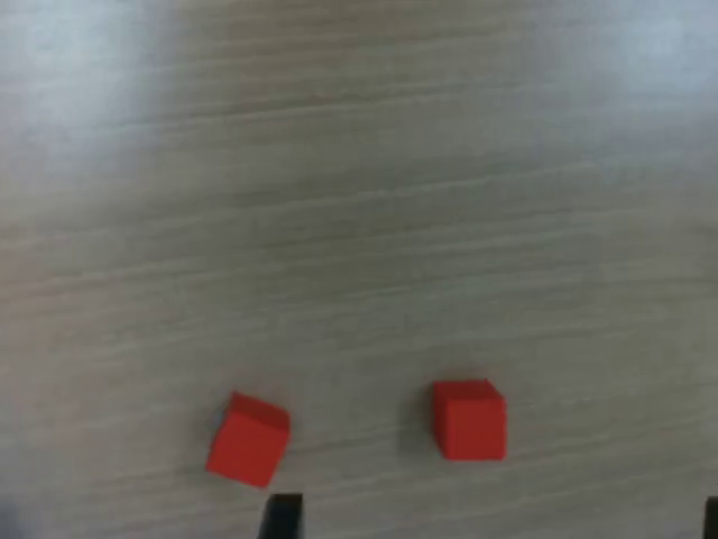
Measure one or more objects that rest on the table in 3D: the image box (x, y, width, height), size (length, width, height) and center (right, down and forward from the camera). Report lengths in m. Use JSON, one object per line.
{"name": "red cube", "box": [206, 393, 85, 94], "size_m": [0.026, 0.026, 0.028], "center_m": [-0.044, 0.067, 0.278]}
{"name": "red cube", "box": [433, 380, 74, 80], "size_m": [0.027, 0.026, 0.027], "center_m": [0.045, 0.061, 0.288]}

